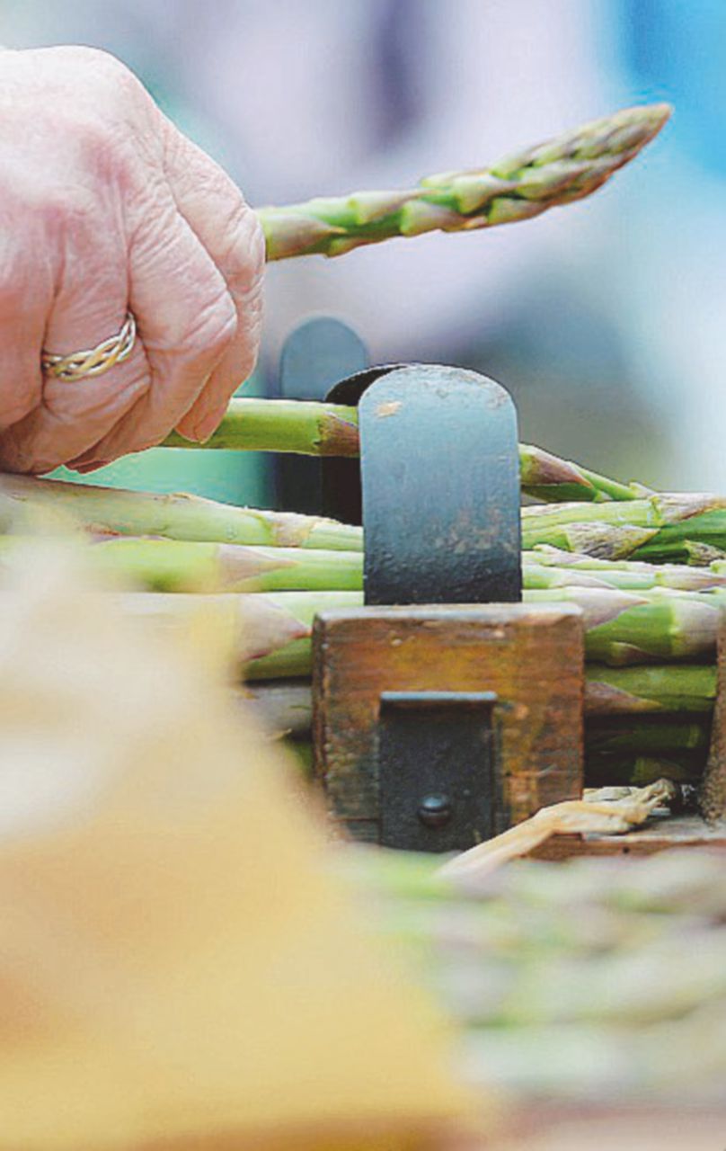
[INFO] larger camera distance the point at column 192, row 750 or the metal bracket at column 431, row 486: the metal bracket at column 431, row 486
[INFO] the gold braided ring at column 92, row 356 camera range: 38.0cm
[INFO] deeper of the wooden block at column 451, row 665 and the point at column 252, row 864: the wooden block at column 451, row 665
